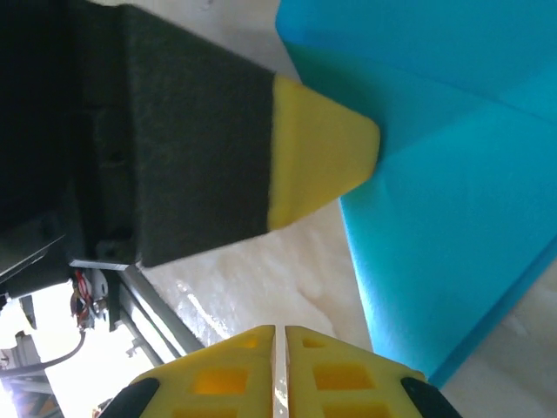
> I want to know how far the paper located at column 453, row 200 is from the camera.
8.9 cm
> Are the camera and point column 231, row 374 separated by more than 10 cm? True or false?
False
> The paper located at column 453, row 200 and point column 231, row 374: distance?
6.9 cm
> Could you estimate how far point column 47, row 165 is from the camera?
7.7 cm
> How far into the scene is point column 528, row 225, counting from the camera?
7.9 cm
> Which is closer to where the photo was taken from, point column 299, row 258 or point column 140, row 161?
Point column 140, row 161
